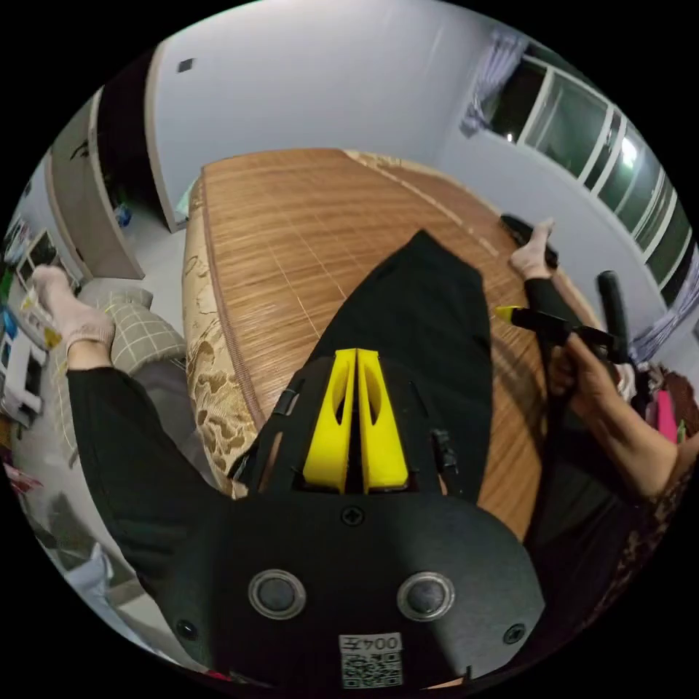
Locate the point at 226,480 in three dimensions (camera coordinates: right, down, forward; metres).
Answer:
(-0.198, 0.195, 0.248)

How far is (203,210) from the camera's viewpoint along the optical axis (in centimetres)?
50.4

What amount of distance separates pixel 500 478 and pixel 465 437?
0.424 ft

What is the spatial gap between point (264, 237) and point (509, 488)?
828mm

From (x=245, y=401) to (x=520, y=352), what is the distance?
66.7cm

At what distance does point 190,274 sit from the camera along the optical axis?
395mm

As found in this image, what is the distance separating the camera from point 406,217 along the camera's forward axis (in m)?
0.679

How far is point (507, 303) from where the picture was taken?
55.7 centimetres

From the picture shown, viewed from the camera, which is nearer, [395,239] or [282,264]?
[282,264]

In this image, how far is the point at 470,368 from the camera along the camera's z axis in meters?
0.394

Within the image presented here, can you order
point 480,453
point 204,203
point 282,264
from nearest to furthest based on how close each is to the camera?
point 480,453
point 282,264
point 204,203

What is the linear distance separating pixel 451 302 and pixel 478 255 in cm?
40.3

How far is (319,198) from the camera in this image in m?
0.631

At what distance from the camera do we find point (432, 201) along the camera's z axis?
2.846 ft

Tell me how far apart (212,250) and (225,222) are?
153mm

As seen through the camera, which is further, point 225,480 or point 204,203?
point 204,203

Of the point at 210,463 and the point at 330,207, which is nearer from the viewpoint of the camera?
the point at 210,463

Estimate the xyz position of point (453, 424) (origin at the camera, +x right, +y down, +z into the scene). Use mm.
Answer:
(180, 124, 330)

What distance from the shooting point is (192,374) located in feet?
1.057

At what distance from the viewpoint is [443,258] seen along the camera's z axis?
0.554 meters

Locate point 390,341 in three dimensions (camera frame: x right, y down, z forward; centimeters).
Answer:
(7.0, -2.7, 38.1)

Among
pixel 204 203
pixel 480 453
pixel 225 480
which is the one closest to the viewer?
pixel 225 480

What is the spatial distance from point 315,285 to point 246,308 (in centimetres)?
15.1
